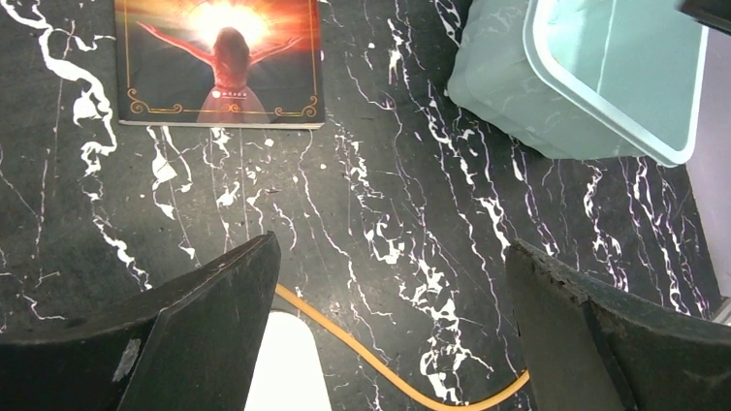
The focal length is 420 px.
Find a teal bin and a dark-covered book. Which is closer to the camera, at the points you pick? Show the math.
Teal bin: pixel (627, 56), depth ≈ 46.8 cm
Dark-covered book: pixel (216, 15), depth ≈ 31.6 cm
Compare the depths: 31.6 < 46.8
Closer: dark-covered book
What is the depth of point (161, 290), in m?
0.095
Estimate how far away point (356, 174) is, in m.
0.375
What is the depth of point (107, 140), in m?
0.286
